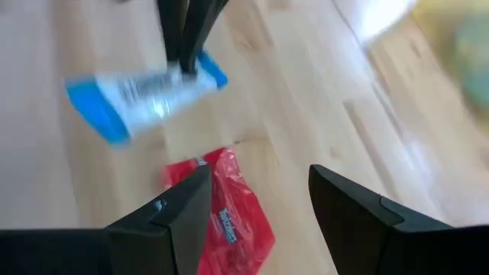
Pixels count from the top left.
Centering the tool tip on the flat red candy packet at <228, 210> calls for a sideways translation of 2.2 cm to the left.
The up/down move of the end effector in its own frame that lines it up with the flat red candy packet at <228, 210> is 6.7 cm down.
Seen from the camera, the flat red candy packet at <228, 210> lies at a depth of 19.5 cm.
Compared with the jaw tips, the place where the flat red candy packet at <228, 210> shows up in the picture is lower.
